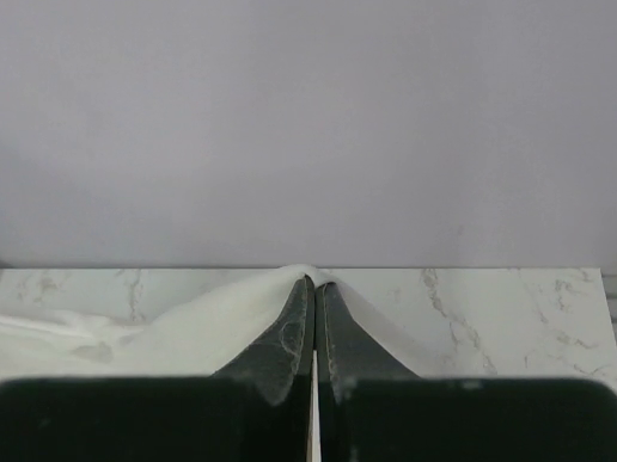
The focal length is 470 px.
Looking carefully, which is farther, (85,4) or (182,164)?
(182,164)

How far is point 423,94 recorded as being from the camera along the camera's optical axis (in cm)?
36.9

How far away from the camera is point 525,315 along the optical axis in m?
0.52

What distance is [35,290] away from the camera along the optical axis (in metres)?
0.74

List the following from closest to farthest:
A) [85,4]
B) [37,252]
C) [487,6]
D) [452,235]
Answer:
[487,6] < [85,4] < [452,235] < [37,252]

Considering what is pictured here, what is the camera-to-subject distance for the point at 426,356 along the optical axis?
0.53 m

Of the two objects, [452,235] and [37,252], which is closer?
[452,235]

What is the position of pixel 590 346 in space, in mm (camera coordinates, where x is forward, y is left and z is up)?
(485, -300, -123)

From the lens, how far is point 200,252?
64.7 centimetres

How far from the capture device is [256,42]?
1.159ft

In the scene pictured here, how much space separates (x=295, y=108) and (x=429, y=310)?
0.30 metres

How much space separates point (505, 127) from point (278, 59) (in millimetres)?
195

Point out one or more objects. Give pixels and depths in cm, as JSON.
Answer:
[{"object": "white cloth", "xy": [123, 334], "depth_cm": 64.2}]

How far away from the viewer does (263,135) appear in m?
0.44

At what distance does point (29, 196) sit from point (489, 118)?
544mm

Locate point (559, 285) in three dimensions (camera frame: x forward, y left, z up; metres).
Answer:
(0.532, -0.291, -0.064)

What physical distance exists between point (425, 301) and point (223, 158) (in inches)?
11.49

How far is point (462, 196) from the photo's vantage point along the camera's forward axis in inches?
18.34
